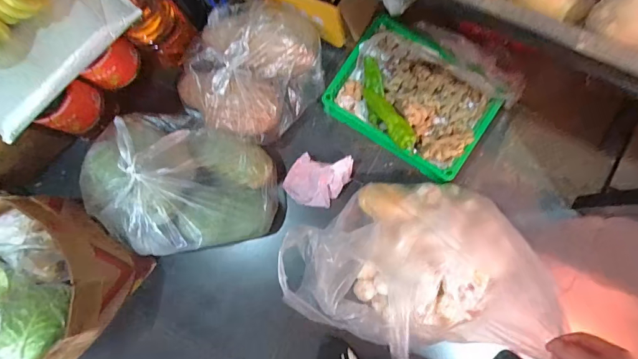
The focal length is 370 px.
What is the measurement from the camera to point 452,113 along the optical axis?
1055mm

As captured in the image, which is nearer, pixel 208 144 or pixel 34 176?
pixel 208 144

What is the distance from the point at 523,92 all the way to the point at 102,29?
1045 mm

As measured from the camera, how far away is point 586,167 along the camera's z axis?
100.7 centimetres

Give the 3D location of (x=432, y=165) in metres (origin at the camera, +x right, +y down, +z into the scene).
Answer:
(0.299, -0.037, 0.986)

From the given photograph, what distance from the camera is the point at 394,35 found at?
3.435ft

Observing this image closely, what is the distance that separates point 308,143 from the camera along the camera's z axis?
1.121 meters

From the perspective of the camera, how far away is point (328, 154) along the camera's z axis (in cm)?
114.7

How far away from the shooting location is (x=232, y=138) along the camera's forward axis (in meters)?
0.977

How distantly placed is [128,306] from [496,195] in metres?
1.112

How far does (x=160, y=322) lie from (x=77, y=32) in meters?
0.802

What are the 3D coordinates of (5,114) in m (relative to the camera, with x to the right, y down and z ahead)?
(-0.680, -0.140, 0.811)

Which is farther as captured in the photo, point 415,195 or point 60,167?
point 60,167

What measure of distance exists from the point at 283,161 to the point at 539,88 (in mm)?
732

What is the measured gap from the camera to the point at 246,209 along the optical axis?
3.206ft

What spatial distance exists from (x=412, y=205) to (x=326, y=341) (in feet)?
1.529

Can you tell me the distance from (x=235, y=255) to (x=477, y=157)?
0.736m

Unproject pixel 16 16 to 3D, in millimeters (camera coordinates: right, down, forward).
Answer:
(-593, -319, 732)

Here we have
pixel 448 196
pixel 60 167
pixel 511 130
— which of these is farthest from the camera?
pixel 60 167

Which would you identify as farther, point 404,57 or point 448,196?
point 404,57

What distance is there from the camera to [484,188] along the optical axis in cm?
106.2

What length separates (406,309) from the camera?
708 millimetres

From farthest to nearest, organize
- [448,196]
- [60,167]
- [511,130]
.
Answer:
1. [60,167]
2. [511,130]
3. [448,196]
